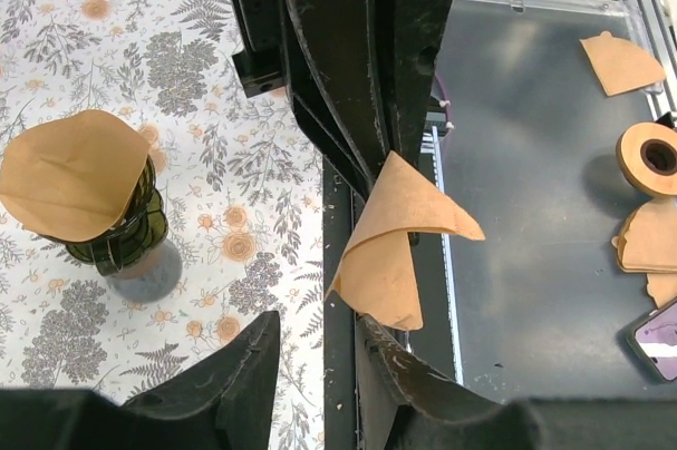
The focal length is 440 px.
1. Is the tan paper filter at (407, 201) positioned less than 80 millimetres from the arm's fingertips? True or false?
True
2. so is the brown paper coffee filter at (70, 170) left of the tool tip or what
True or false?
True
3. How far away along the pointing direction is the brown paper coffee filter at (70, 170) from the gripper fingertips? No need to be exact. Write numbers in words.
Two hundred fourteen millimetres
